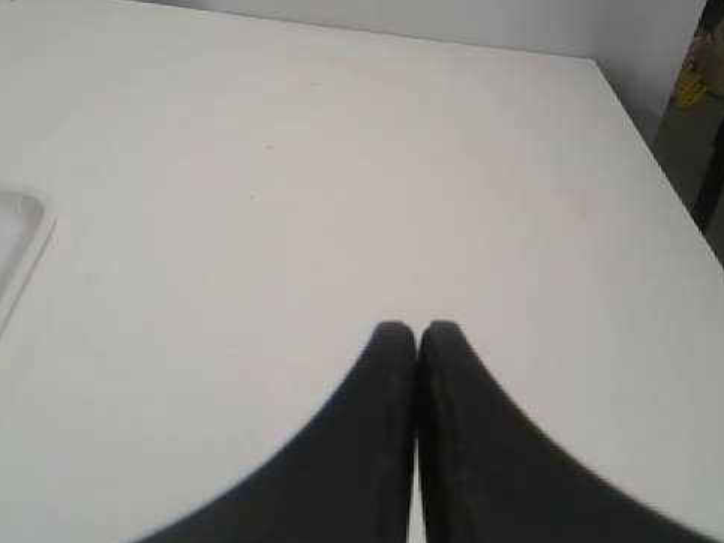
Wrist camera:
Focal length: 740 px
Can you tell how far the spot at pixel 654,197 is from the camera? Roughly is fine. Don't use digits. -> twenty-one inches
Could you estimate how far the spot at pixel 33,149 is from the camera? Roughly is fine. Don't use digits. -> nineteen inches
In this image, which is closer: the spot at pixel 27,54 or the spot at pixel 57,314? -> the spot at pixel 57,314
